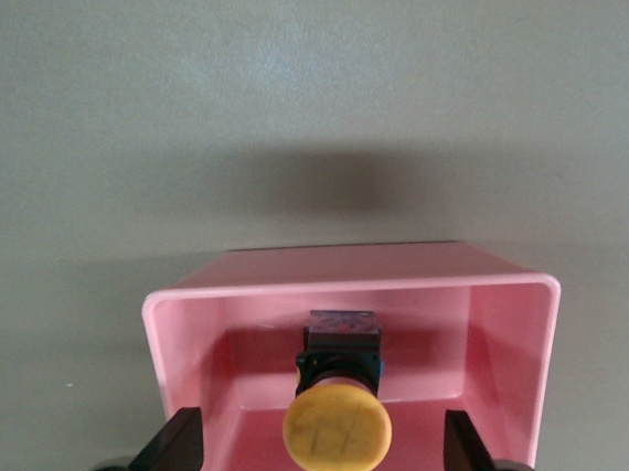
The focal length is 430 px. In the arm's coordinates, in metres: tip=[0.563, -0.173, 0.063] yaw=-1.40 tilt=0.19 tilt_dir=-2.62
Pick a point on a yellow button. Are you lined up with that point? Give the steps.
Yellow button: at (337, 434)
Going straight down, the gripper lands at: (327, 421)
Offset right in the image ≈ 0.003 m
Offset up in the image ≈ 0.007 m, after correcting for the viewing angle (in raw pixels, the point is below the landing spot)
Image right, in the arm's axes = (cos(yaw), sin(yaw)) = (cos(-1.40), sin(-1.40)) = (0.170, -0.985)
Image up, in the arm's axes = (-sin(yaw), cos(yaw)) = (0.985, 0.170)
Move = offset right × image right + offset up × image up = 0.003 × (0.170, -0.985) + 0.007 × (0.985, 0.170) = (0.007, -0.002) m
New position = tip + move = (0.563, -0.173) + (0.007, -0.002) = (0.570, -0.175) m
Length of the move = √(0.007² + (-0.002)²) = 0.007 m
Lined up (within 0.02 m)? 0.007 < 0.02, so yes
